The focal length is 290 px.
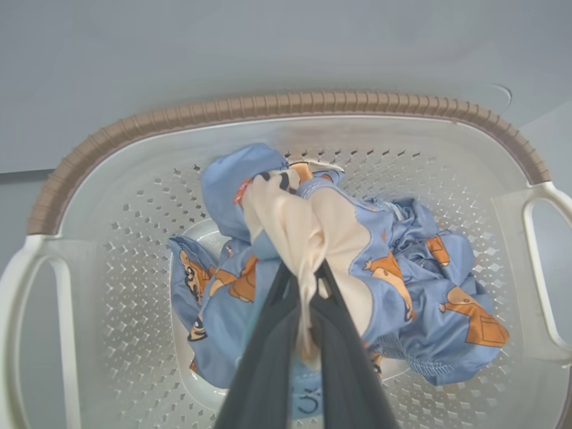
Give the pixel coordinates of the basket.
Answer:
(302,100)

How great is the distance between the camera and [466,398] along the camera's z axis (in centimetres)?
21.1

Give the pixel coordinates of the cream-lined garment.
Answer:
(302, 220)

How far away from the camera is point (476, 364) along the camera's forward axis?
0.588 ft

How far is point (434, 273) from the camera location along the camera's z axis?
208 millimetres

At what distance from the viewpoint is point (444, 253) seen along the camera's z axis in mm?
211

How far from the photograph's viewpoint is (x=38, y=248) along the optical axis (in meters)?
0.136

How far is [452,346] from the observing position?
0.590 ft

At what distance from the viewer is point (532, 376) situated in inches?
7.20

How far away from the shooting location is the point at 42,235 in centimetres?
13.9
